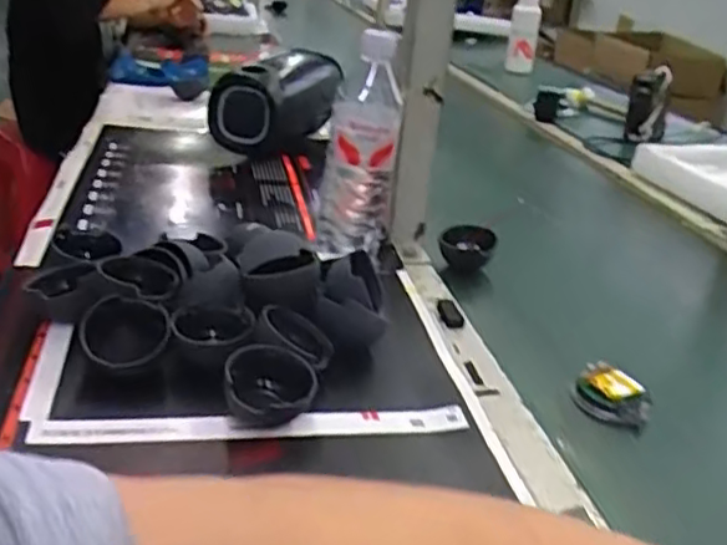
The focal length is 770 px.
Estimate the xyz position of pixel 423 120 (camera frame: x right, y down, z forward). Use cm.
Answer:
(6.1, -15.4, 78.1)

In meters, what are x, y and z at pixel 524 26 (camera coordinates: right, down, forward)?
(0.396, -0.603, 1.892)

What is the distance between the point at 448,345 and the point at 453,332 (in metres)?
0.025

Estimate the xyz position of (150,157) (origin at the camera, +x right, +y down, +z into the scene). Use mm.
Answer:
(-283, -153, 1024)

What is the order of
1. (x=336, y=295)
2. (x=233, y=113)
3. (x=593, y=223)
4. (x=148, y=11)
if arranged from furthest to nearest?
(x=148, y=11), (x=593, y=223), (x=233, y=113), (x=336, y=295)

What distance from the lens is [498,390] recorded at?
60.0 cm

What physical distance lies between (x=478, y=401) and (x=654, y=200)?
28.92 inches

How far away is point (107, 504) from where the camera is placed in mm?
208

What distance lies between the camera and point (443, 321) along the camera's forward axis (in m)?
0.692

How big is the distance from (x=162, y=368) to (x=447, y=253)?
367 mm

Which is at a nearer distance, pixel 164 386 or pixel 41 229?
pixel 164 386

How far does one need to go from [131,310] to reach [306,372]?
0.476ft

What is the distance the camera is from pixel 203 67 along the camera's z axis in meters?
1.628

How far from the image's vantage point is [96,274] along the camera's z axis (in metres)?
0.607

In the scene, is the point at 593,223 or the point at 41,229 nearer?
the point at 41,229

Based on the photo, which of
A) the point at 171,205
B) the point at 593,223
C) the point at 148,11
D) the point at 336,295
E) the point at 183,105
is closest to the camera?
the point at 336,295

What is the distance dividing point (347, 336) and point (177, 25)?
150.8 centimetres

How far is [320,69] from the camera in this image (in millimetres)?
1213

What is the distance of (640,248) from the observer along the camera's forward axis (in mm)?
1632

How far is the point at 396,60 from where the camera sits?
28.78 inches

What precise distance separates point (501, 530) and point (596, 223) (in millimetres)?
1477

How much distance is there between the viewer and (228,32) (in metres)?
2.111

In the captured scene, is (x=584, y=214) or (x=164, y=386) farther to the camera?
(x=584, y=214)
